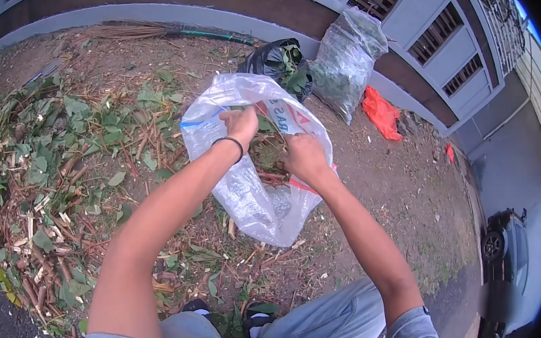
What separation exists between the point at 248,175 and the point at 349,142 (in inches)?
38.22

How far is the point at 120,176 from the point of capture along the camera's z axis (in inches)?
22.00

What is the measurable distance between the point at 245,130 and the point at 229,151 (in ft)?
0.174

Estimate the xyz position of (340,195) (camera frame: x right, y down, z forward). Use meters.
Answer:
(0.119, 0.045, 0.336)

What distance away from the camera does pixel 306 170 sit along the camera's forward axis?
14.55 inches

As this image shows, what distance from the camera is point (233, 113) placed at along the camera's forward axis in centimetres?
40.3

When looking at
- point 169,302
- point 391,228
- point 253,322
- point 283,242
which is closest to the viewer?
point 283,242

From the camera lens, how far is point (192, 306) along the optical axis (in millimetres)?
492

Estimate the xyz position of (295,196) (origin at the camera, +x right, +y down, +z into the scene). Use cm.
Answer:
(5.2, 5.7, 43.1)

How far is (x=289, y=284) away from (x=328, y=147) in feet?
1.842

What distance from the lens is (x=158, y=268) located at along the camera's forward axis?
52.1 cm

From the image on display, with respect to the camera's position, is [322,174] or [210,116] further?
[210,116]

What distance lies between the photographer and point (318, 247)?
2.682ft

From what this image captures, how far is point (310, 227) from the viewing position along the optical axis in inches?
33.07

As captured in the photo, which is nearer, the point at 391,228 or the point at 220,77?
the point at 220,77

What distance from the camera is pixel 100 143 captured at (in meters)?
0.581

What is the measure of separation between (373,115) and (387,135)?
23.4 cm

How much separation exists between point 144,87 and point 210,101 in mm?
622

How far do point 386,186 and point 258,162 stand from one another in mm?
1099

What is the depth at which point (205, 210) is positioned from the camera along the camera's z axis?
688 millimetres

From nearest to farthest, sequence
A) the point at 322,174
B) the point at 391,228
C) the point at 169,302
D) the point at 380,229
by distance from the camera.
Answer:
the point at 380,229, the point at 322,174, the point at 169,302, the point at 391,228

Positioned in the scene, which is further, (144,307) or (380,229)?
(380,229)

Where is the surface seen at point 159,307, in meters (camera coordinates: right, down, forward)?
(-0.320, 0.410, 0.440)
